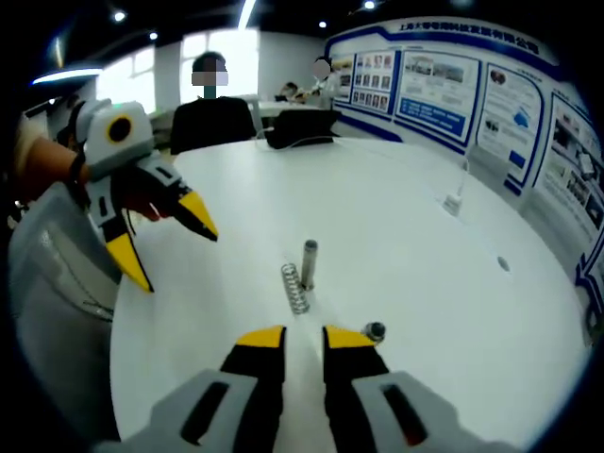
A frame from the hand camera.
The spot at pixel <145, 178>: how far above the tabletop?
109 mm

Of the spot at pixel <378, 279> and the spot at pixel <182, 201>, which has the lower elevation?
the spot at pixel <378, 279>

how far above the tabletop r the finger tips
41 mm

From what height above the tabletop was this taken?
169 mm

